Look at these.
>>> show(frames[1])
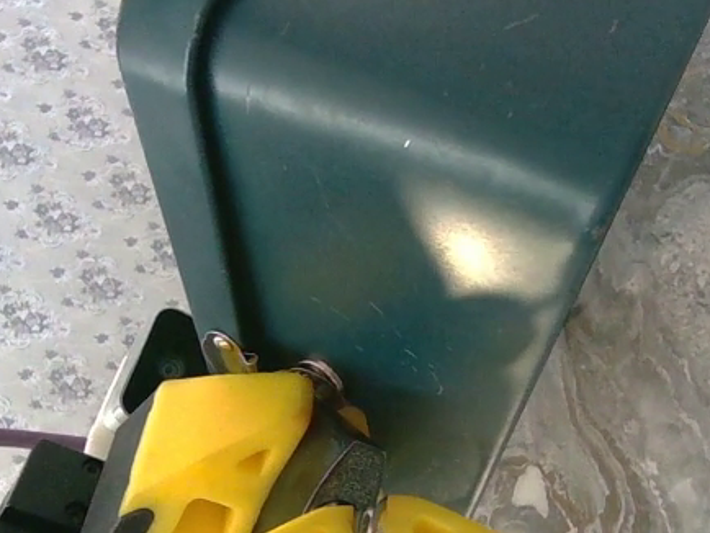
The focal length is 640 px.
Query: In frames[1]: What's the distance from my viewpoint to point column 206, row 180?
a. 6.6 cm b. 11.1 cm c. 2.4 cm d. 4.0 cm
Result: b.
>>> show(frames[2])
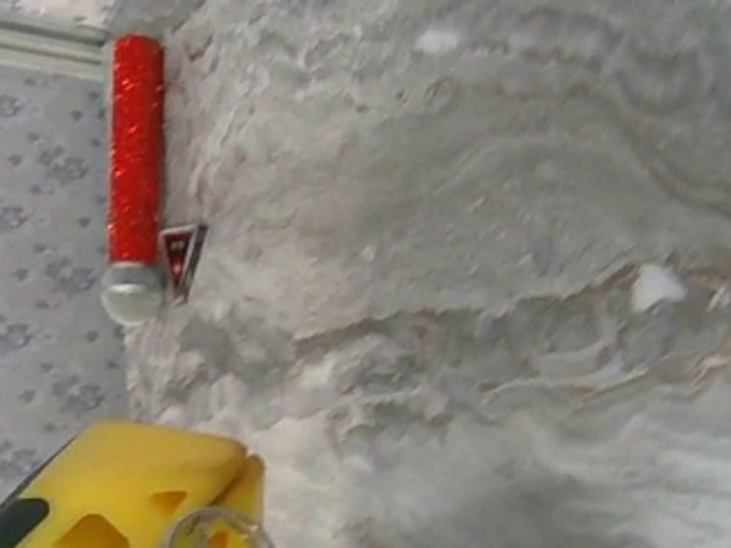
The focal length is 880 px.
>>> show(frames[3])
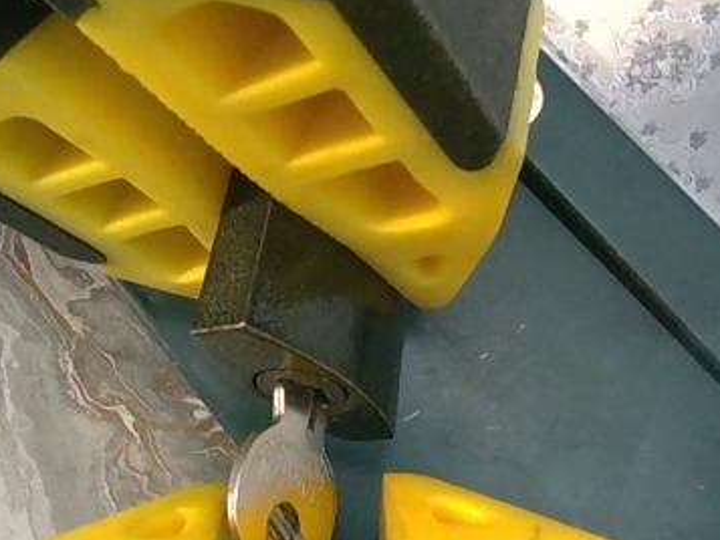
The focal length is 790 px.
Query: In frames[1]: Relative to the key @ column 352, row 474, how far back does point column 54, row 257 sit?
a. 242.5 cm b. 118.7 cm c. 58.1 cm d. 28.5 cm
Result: c.
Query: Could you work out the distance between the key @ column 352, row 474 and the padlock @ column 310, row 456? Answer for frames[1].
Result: 0.9 cm.
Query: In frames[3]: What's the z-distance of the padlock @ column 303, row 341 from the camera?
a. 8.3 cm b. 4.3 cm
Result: a.
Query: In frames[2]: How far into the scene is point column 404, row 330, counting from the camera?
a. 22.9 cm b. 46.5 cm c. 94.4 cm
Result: b.
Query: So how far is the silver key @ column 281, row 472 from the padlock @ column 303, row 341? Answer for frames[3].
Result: 1.6 cm.
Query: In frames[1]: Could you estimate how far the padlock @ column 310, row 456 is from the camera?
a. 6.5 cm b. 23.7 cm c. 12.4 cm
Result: c.
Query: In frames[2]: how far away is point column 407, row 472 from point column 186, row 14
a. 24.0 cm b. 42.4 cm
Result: b.
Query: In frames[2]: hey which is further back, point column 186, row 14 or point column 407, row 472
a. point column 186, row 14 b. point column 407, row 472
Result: a.
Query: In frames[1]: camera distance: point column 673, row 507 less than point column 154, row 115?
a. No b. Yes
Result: a.
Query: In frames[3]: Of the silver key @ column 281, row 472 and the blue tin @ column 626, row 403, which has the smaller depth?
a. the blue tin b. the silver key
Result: b.
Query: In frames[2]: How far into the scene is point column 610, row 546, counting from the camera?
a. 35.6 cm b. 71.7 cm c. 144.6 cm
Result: a.
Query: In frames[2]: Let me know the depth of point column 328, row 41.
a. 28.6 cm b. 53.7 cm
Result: b.
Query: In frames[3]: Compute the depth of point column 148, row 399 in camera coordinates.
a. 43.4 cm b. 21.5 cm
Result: b.
